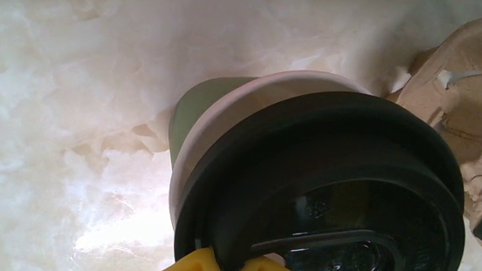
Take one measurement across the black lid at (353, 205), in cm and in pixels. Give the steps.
Physical size ≈ 7.6 cm
Edge pixels: (206, 153), (463, 244)
Size in pixels = √((463 − 206)² + (244 − 153)²) = 273 px
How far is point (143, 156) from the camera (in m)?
0.215
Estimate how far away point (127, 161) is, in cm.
21.3
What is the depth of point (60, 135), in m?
0.198
